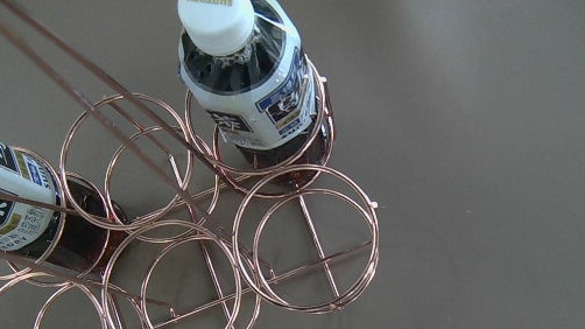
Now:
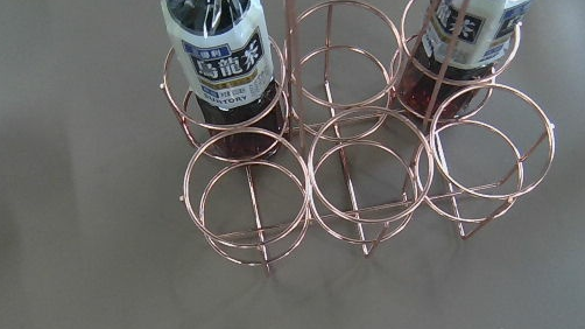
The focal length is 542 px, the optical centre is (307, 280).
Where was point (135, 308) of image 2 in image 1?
out of view
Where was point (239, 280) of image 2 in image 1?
out of view
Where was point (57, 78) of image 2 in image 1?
out of view
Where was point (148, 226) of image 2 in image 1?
out of view
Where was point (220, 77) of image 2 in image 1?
out of view
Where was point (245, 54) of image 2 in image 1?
out of view
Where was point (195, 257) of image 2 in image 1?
out of view
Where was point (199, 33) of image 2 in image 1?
out of view
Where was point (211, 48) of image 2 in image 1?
out of view
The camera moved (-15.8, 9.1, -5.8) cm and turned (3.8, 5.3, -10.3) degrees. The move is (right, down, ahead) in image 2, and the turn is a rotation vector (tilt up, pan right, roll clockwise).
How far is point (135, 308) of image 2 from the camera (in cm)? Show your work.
Same point in image 1: out of view, so can't triangulate
Estimated depth ≈ 47.8 cm
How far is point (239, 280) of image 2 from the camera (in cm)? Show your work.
Same point in image 1: out of view, so can't triangulate
Estimated depth ≈ 48.3 cm
